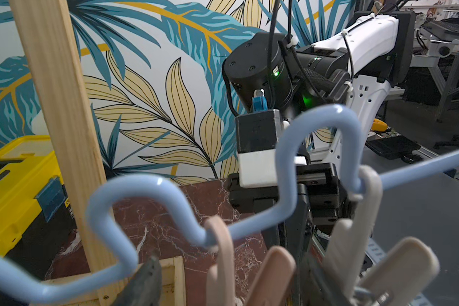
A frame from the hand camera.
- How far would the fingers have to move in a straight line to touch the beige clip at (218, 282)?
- 2.5 centimeters
